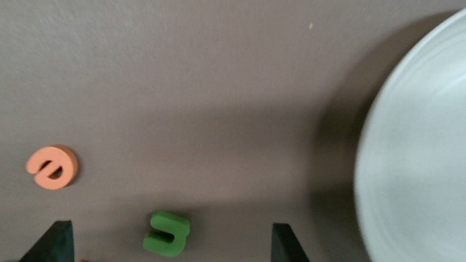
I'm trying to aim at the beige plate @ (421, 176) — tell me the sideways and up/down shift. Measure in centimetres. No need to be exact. 14 right / 2 up
